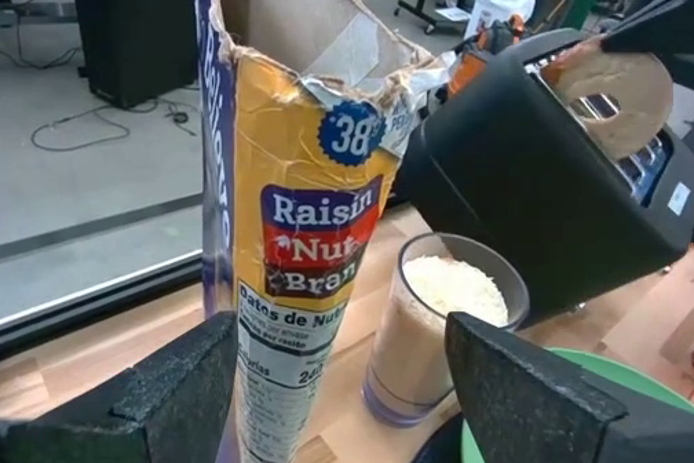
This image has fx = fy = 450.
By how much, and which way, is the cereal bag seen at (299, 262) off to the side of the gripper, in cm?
left: 1.1

